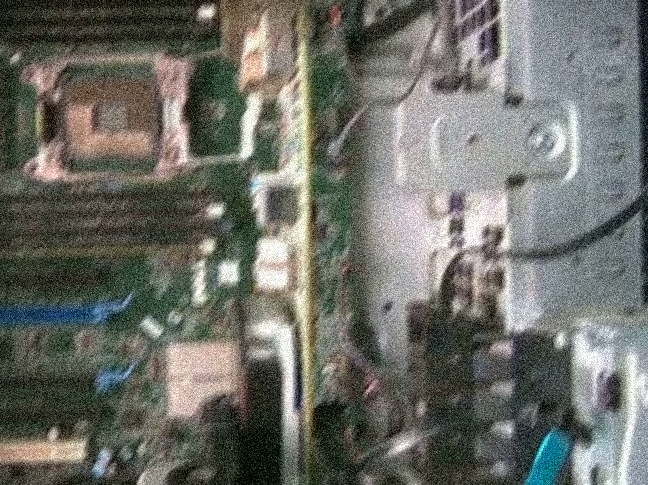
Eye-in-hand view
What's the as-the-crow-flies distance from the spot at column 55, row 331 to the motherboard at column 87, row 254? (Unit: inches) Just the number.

2.0

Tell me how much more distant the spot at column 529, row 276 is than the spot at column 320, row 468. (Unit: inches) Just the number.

8.6

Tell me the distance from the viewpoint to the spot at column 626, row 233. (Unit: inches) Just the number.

14.0

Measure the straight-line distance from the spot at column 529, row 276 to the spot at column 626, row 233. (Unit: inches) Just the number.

2.1

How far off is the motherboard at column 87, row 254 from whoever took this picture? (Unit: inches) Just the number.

15.3

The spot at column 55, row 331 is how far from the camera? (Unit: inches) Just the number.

15.3

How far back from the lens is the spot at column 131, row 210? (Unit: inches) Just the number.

15.3

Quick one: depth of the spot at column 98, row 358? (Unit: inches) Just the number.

15.5

